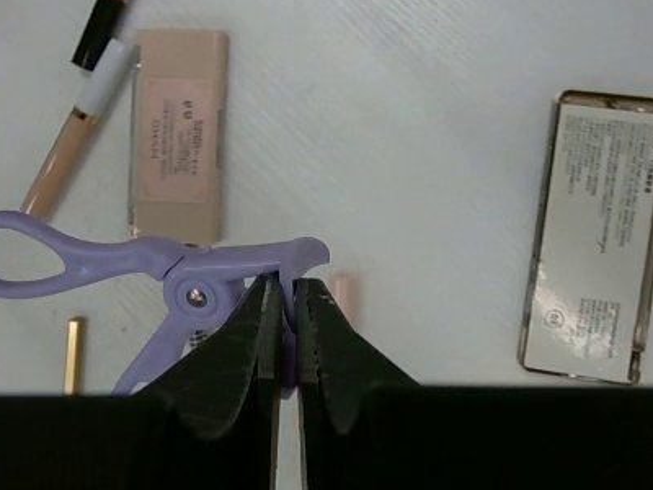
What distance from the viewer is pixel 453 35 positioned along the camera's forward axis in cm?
29.6

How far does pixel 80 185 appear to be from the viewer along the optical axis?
322 mm

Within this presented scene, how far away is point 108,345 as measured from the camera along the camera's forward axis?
0.331 m

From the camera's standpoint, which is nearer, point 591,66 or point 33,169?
point 591,66

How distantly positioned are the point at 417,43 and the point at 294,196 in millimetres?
92

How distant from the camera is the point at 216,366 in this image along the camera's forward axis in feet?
0.298

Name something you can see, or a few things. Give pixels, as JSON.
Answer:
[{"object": "flat label-backed mirror", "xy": [595, 237]}]

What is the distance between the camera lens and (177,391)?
8.1cm

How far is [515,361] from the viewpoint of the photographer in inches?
12.26

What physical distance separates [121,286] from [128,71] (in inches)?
4.30

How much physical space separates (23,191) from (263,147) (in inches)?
5.12

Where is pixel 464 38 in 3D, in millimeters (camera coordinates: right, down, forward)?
(64, -96, 295)

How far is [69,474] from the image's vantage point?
0.122 ft

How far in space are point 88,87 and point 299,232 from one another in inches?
4.96

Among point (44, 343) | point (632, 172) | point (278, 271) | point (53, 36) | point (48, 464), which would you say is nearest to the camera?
point (48, 464)

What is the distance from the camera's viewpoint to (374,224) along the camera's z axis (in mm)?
310

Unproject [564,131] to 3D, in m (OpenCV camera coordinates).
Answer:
(0.105, -0.050, 0.287)

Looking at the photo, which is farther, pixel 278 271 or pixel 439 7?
pixel 439 7
